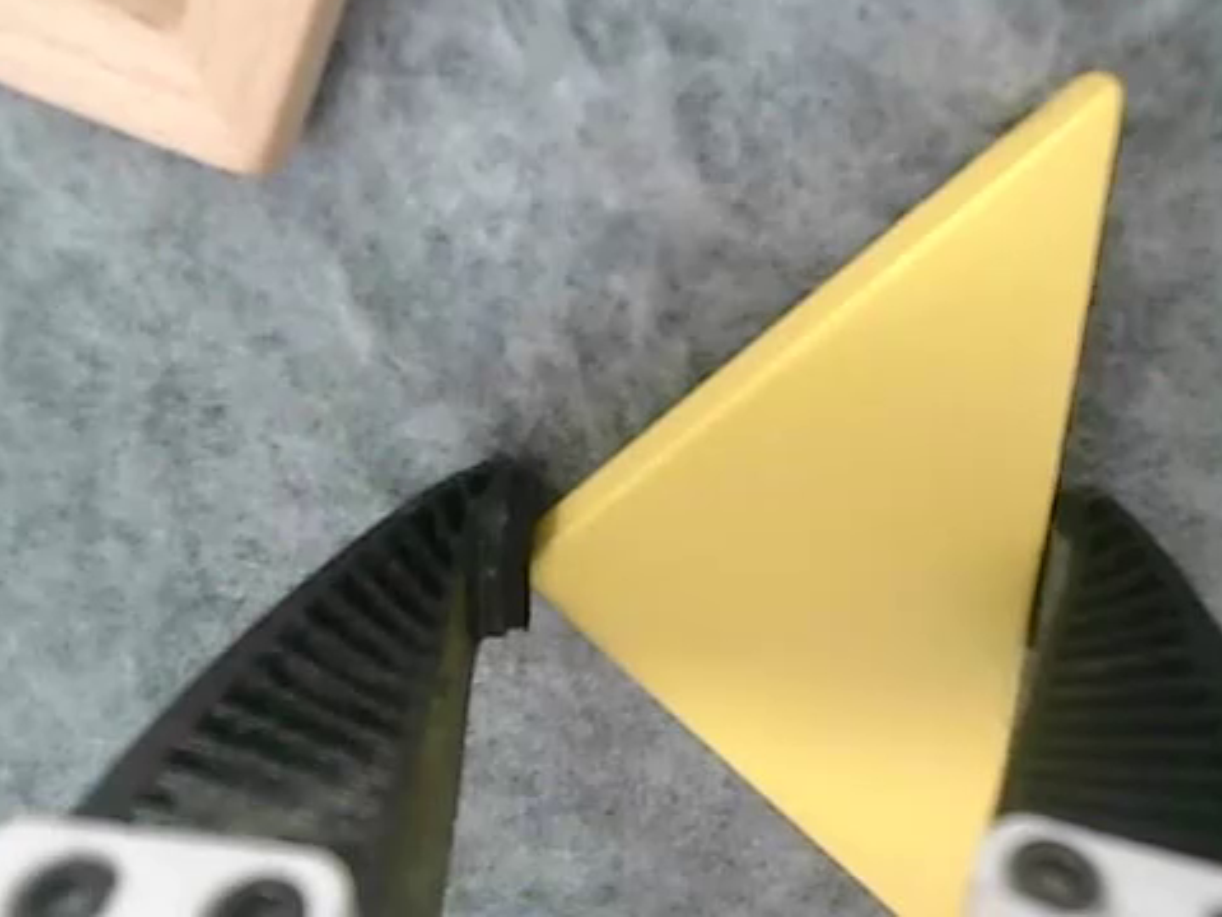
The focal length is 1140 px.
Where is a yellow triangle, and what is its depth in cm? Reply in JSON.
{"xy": [805, 559], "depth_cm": 11.1}
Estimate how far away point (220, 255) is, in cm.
10.9
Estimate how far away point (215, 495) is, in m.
0.12
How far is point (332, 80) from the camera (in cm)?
10.3
